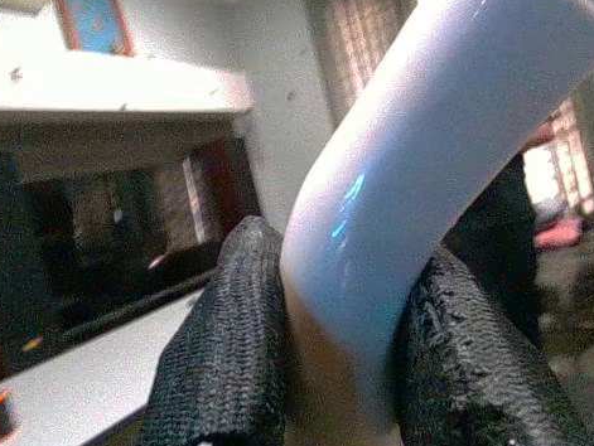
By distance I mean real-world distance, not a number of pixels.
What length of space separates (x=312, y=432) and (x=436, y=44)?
6.2cm

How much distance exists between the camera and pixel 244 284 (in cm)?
7.5

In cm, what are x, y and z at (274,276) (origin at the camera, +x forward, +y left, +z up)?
(7.8, 0.3, -0.8)

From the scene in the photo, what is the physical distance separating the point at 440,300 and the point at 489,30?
0.119 ft

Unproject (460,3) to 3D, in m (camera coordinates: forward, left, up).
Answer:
(0.067, -0.022, 0.029)

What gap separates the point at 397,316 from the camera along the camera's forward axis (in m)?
0.074

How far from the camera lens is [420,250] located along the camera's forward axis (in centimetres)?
7.2

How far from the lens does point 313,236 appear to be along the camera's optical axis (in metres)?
0.074

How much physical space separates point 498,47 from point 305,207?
0.111 ft

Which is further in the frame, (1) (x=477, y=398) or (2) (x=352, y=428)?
(2) (x=352, y=428)

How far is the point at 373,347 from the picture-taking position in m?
0.075

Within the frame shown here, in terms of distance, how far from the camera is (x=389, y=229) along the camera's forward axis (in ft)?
0.230

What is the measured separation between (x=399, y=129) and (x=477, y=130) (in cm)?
1.0

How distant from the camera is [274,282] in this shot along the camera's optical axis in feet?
0.252

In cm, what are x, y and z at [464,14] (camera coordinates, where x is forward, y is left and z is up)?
(6.7, -2.2, 2.8)

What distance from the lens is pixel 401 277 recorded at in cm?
7.2

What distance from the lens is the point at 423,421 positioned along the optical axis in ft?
0.212

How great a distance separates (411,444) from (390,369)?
0.011 meters
